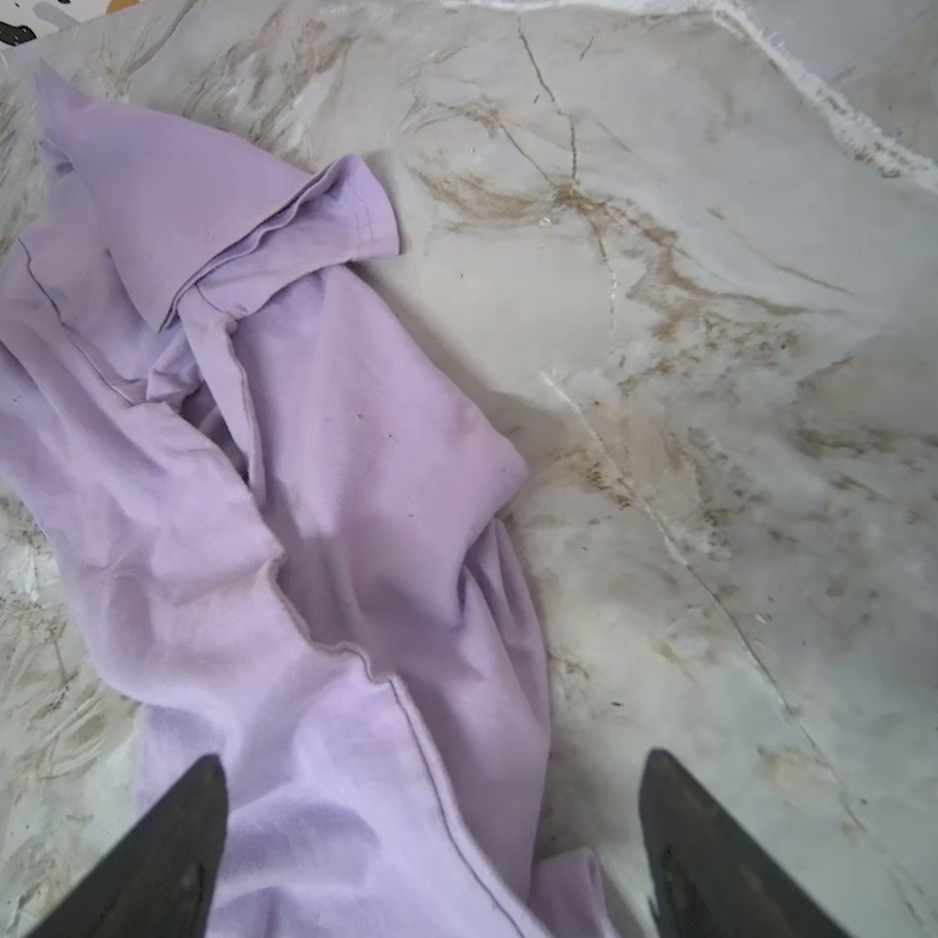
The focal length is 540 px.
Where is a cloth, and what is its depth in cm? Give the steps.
Location: (262, 476)
Edges: (83, 630), (495, 432)
Span in the image = sqrt((495 - 83)**2 + (630 - 432)**2) = 457 px
True span ~ 19.5 cm
Distance from the camera = focal length * true span / span in the image = 540 * 19.5 / 457 = 23.0 cm
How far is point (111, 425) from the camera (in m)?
0.281
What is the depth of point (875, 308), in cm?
17.8
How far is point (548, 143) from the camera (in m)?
0.244
